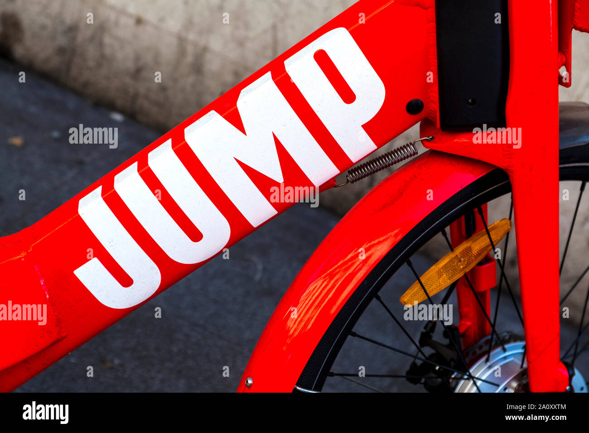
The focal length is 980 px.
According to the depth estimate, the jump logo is 37 inches from the camera.
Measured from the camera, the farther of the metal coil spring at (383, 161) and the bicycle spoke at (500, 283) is the bicycle spoke.
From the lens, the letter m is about 37 inches away.
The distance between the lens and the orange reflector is 43 inches.
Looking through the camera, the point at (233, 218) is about 38 inches away.
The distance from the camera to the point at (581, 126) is 42 inches.
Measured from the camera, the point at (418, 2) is 36 inches away.
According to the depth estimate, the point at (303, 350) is 39 inches from the camera.
